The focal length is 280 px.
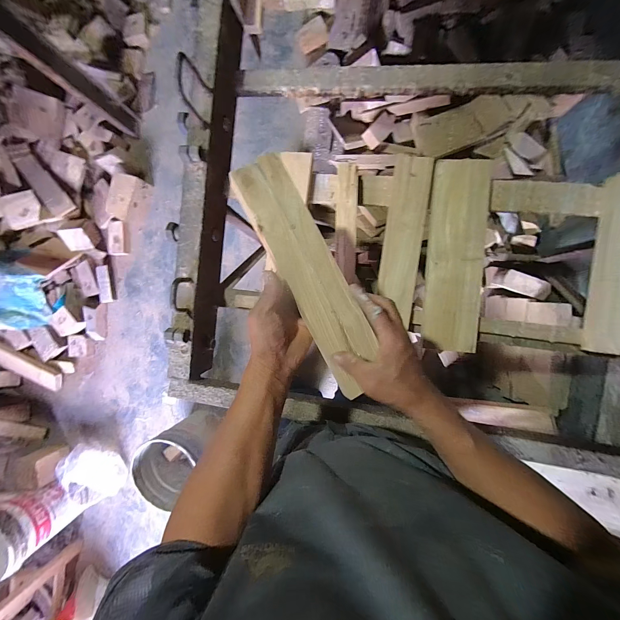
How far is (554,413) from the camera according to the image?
2.870 feet

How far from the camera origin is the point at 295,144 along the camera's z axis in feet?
4.419

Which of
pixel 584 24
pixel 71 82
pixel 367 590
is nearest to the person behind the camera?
pixel 367 590

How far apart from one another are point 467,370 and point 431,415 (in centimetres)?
107.6

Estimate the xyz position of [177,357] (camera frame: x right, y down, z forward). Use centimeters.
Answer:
(-29.4, 10.4, 61.7)

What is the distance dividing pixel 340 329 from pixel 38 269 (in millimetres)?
1856

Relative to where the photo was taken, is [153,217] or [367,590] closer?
[367,590]

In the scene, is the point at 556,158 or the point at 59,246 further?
the point at 59,246

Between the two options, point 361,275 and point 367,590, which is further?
point 361,275

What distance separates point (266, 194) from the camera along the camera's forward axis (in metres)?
0.387

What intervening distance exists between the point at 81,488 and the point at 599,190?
7.942 feet

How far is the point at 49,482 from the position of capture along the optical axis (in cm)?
145.2

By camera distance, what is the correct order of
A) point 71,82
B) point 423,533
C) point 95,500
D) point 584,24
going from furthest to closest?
point 95,500 → point 71,82 → point 584,24 → point 423,533

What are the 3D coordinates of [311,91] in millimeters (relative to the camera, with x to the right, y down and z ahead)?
(4, -513, 663)

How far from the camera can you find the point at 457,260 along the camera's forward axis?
0.579m

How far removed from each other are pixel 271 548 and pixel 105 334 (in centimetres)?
167.7

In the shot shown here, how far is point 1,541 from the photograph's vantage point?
125.3 cm

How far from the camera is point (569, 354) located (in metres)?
0.837

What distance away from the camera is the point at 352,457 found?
12.75 inches

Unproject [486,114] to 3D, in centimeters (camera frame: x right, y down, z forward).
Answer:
(60.3, -66.8, 97.2)

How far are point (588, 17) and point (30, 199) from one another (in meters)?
2.437

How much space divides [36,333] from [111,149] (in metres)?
1.058

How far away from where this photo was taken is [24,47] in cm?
98.0
